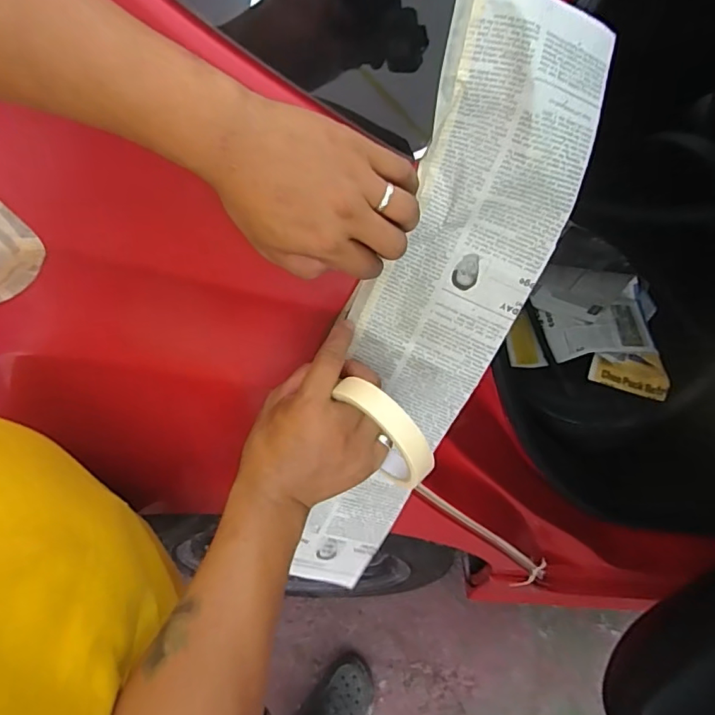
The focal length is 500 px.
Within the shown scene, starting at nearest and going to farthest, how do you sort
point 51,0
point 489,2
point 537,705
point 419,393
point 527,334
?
point 51,0, point 489,2, point 419,393, point 527,334, point 537,705

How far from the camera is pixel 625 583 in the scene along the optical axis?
103.0 cm

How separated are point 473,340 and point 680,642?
0.46 meters

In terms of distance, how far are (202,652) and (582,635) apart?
1.19 metres

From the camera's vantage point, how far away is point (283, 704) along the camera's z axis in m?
1.09

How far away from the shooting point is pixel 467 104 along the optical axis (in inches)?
14.03

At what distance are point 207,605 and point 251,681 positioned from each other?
2.09 inches

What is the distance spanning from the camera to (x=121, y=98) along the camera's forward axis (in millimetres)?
273

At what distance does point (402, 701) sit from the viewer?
1129mm

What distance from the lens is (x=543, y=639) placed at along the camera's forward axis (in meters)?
1.22

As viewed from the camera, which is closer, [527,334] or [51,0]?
[51,0]

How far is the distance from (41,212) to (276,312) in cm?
21.9

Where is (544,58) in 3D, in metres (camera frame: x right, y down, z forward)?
(0.122, -0.196, 0.331)

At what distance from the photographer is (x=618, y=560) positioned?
1.03 m

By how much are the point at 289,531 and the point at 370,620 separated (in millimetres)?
957

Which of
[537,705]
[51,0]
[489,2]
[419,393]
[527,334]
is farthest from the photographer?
[537,705]

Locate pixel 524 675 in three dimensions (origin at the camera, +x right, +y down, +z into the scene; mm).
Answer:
(379, 723, 1178)

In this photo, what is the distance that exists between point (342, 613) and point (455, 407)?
950mm

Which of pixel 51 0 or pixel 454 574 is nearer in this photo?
pixel 51 0

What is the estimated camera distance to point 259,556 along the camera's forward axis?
35.6 cm

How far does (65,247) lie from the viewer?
0.42 meters

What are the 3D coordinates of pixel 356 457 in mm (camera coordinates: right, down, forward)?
(-1, 76, 384)

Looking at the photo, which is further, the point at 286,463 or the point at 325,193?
the point at 286,463
